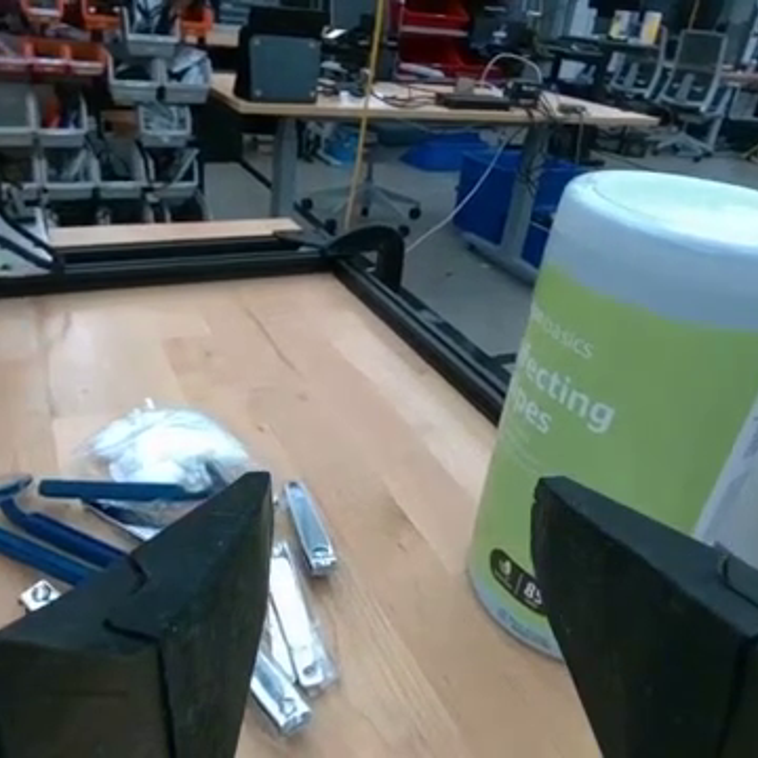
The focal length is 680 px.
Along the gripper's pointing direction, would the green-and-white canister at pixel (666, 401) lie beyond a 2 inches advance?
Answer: yes
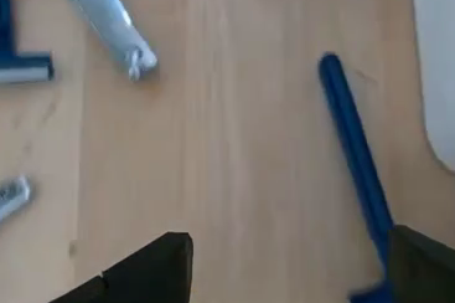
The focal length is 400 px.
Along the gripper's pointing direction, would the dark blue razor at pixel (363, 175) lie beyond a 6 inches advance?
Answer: no
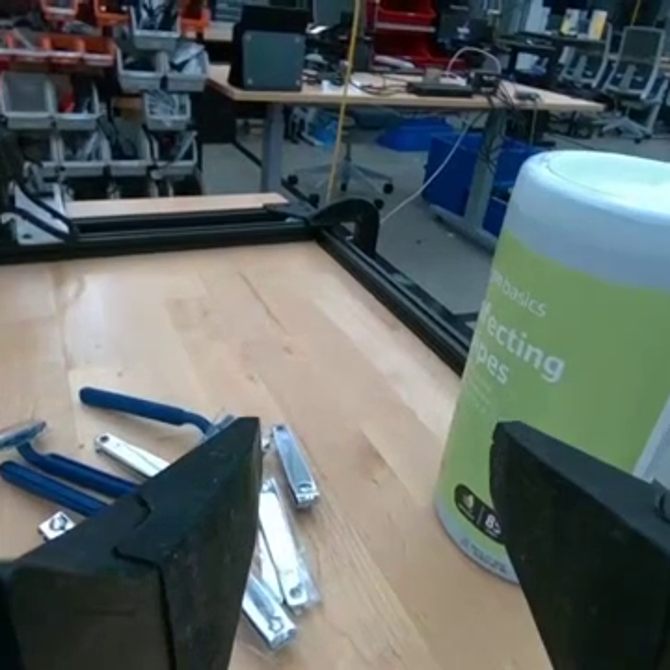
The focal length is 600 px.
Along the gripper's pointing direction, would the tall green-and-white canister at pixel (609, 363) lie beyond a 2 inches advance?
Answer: yes
